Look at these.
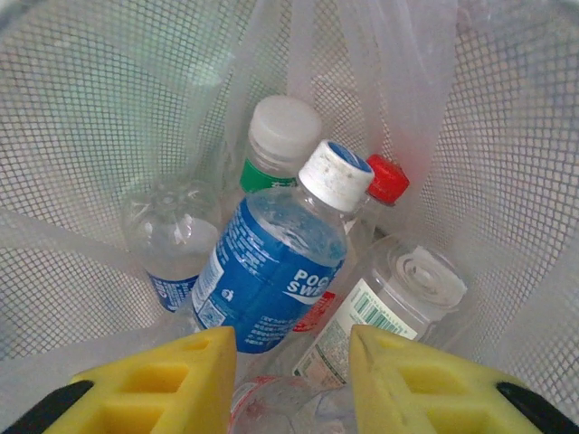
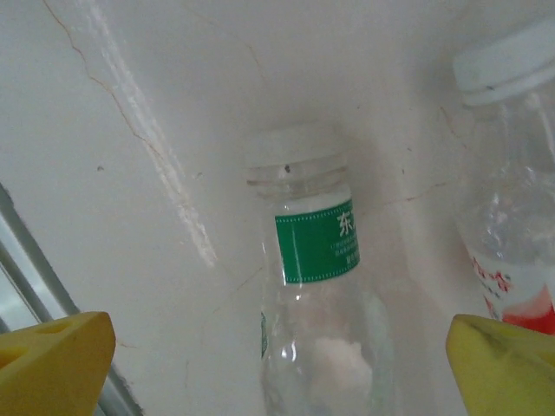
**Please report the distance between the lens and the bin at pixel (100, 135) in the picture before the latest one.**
18.1cm.

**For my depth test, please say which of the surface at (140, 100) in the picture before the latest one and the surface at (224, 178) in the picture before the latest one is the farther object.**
The surface at (224, 178) in the picture before the latest one.

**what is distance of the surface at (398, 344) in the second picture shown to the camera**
19.2cm.

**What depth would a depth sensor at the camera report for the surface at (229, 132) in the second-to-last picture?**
21.4cm.

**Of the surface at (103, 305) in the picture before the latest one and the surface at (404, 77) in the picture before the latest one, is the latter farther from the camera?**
No.

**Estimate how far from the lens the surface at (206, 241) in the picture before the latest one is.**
20.9cm.

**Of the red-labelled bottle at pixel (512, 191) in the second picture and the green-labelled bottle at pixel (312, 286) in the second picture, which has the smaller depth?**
The green-labelled bottle.

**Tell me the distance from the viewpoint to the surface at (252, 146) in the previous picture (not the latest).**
20.7cm.

